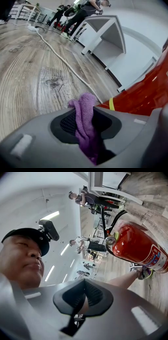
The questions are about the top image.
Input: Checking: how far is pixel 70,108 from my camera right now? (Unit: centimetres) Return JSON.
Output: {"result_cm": 9.3}
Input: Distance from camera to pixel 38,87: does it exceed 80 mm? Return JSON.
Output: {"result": true}
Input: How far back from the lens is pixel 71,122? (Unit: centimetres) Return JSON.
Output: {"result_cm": 7.6}
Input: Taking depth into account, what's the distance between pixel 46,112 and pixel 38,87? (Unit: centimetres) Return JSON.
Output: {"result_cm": 6.2}
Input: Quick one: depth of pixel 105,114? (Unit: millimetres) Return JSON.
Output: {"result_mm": 69}
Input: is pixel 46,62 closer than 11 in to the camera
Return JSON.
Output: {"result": true}
